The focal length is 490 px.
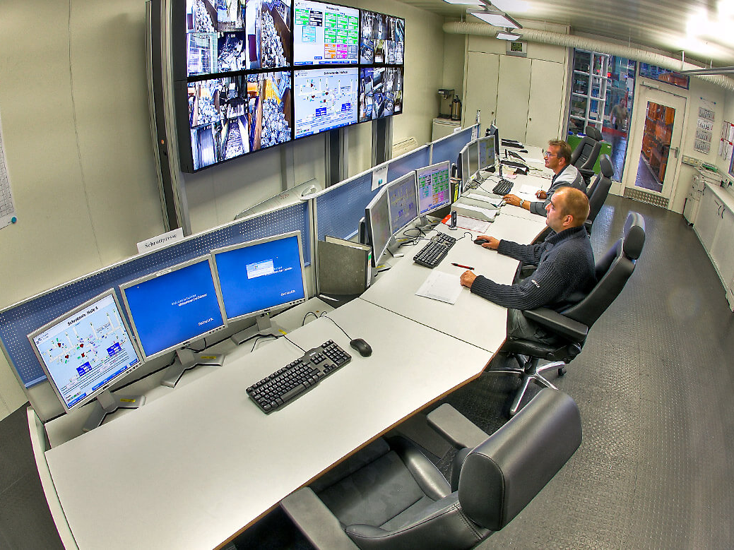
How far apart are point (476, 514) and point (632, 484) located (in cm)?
187

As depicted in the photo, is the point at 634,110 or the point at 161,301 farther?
the point at 634,110

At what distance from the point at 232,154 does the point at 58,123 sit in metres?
1.11

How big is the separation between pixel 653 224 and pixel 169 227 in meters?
5.63

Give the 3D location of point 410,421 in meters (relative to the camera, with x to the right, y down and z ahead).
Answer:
(0.25, 0.87, 2.90)

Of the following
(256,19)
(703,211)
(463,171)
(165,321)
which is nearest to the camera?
(165,321)

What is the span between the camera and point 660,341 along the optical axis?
3776 millimetres

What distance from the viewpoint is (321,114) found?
4528mm

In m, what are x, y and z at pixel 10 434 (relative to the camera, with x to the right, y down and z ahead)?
(-2.06, 0.92, 2.78)

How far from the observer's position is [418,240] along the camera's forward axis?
362cm

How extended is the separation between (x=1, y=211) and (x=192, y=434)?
186 cm

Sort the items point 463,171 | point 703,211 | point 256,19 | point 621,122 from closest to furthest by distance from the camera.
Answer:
point 256,19 < point 463,171 < point 703,211 < point 621,122

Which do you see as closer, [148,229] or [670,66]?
[148,229]

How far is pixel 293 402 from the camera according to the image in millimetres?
2003

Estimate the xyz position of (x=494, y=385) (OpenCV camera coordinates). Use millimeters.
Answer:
(852, 741, 3273)

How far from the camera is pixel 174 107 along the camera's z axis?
10.2ft

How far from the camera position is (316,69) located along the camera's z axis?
428 centimetres

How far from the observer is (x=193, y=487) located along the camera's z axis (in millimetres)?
1626

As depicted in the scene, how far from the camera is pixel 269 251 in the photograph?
2.31m

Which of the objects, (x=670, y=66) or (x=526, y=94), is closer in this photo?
(x=670, y=66)

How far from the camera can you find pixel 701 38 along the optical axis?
386 centimetres

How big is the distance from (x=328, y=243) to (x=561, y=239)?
140 centimetres

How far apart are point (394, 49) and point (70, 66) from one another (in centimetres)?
354
